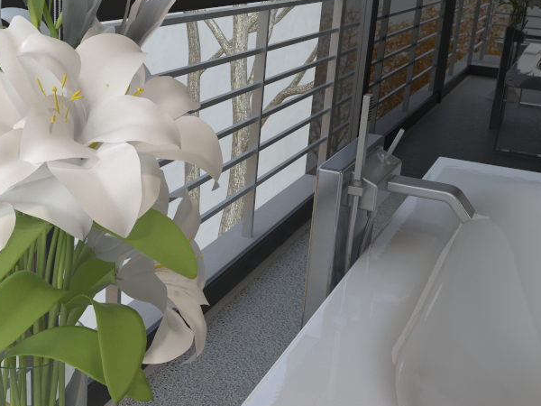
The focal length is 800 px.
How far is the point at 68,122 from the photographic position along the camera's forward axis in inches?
28.3

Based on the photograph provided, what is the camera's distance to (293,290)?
9.38 feet

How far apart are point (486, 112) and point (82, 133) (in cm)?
337

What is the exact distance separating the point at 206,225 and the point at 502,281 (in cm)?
131

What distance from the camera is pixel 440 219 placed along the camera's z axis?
2167 millimetres

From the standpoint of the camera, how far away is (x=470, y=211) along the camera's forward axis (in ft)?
6.17

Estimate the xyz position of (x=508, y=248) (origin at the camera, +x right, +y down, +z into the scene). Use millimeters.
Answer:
(715, 137, 2449)

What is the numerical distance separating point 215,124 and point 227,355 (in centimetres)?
118

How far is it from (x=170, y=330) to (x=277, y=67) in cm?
318

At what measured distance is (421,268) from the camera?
6.03 ft

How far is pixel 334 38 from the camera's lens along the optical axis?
20.5 ft

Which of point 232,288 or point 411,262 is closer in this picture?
point 411,262

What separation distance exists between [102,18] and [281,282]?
143 cm

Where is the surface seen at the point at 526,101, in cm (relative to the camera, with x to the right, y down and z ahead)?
(119, -47, 380)

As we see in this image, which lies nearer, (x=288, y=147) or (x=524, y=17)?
(x=524, y=17)

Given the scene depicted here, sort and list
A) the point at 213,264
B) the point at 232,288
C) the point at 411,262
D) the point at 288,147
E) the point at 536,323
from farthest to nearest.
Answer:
the point at 213,264 → the point at 288,147 → the point at 232,288 → the point at 536,323 → the point at 411,262

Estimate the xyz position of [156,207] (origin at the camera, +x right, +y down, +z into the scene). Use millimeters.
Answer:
(-123, 5, 856)

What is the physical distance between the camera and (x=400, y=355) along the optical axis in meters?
1.49

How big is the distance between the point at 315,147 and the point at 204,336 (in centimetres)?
531

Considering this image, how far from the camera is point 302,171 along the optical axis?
450 cm

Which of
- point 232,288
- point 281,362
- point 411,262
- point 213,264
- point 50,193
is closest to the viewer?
point 50,193

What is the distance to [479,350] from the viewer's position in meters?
2.08
